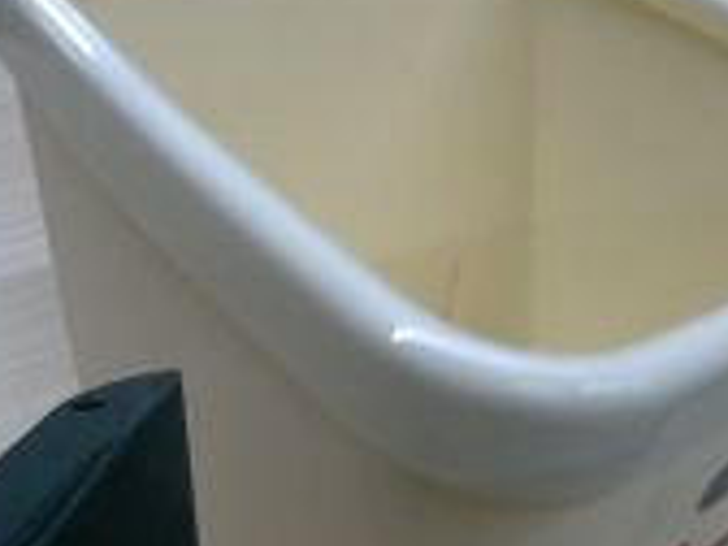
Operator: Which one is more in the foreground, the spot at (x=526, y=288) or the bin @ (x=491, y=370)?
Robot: the bin @ (x=491, y=370)
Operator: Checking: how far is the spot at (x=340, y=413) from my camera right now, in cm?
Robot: 12.2 centimeters
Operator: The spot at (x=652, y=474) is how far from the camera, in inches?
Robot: 4.9 inches
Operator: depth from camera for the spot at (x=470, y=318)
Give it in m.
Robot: 0.321 meters
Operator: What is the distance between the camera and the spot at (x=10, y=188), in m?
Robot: 0.395 meters
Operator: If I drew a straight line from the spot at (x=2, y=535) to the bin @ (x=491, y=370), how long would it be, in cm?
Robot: 5.4 centimeters
